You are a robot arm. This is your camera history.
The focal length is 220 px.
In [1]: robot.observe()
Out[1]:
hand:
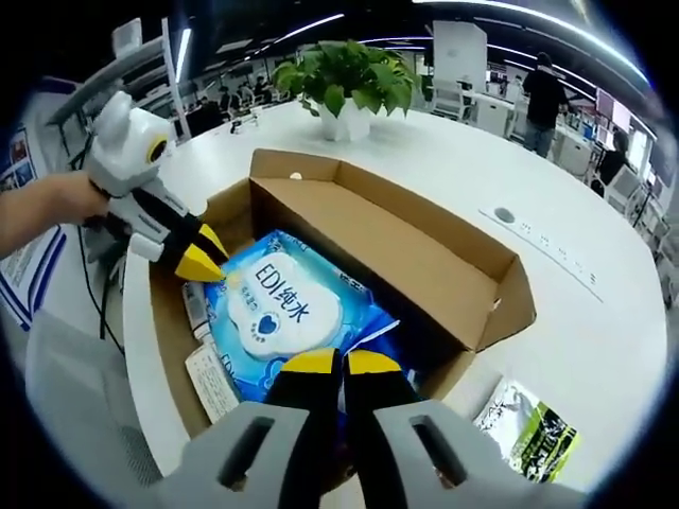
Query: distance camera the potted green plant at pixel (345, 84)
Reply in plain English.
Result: From the viewpoint of this photo, the potted green plant at pixel (345, 84) is 40.9 cm away.
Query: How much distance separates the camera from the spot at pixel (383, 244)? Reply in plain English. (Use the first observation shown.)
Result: The picture puts the spot at pixel (383, 244) at a depth of 18.8 cm.
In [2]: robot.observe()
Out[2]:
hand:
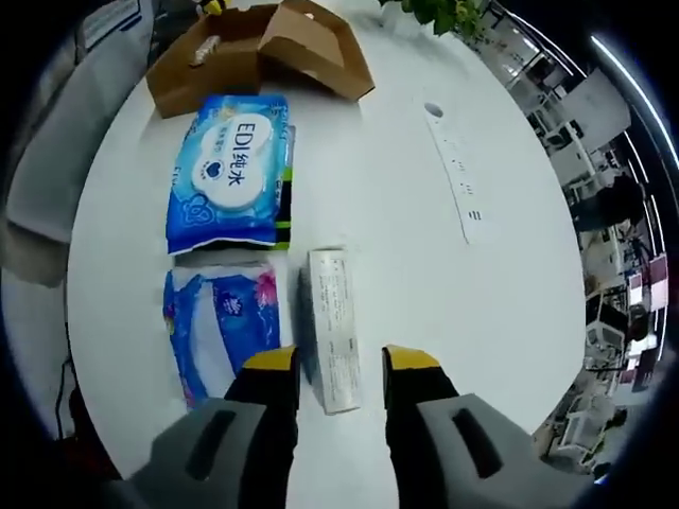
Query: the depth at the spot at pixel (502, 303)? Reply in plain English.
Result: The spot at pixel (502, 303) has a depth from the camera of 25.5 cm.
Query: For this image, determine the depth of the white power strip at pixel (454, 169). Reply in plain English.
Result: Seen from the camera, the white power strip at pixel (454, 169) lies at a depth of 29.2 cm.
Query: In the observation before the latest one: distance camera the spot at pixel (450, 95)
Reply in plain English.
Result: Seen from the camera, the spot at pixel (450, 95) lies at a depth of 222.8 cm.
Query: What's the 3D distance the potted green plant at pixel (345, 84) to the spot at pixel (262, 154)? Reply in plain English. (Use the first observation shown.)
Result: Taking depth into account, the potted green plant at pixel (345, 84) and the spot at pixel (262, 154) are 31.8 cm apart.
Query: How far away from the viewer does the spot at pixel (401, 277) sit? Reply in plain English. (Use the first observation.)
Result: The depth of the spot at pixel (401, 277) is 14.5 cm.
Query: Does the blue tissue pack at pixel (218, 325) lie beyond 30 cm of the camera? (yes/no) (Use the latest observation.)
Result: No
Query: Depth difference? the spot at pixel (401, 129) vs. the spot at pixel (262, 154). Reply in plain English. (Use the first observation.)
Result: The depth gap between the spot at pixel (262, 154) and the farther spot at pixel (401, 129) is 36.8 cm.
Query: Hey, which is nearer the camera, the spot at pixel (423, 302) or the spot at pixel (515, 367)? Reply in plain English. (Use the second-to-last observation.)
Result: For the spot at pixel (423, 302) versus the spot at pixel (515, 367), closer to the camera is the spot at pixel (423, 302).
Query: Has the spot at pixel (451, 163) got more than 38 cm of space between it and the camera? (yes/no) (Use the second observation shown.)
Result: No
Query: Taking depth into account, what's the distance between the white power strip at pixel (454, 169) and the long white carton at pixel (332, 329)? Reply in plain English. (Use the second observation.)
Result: Going straight from the white power strip at pixel (454, 169) to the long white carton at pixel (332, 329) covers 29.3 cm.
